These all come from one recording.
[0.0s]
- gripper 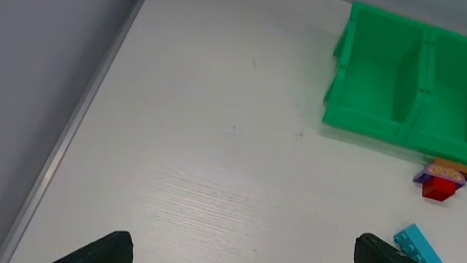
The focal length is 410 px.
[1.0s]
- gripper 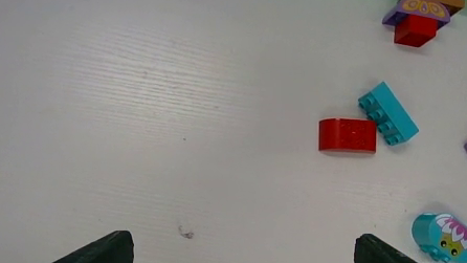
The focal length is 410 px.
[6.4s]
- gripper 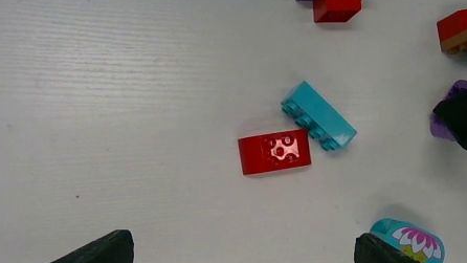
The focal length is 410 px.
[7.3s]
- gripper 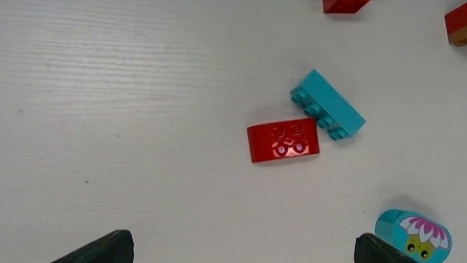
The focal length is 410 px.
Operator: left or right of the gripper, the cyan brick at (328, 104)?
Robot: right
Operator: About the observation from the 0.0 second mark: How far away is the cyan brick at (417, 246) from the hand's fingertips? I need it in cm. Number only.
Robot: 42.3
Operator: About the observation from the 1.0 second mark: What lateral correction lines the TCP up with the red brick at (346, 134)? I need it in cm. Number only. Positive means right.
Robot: 9.6
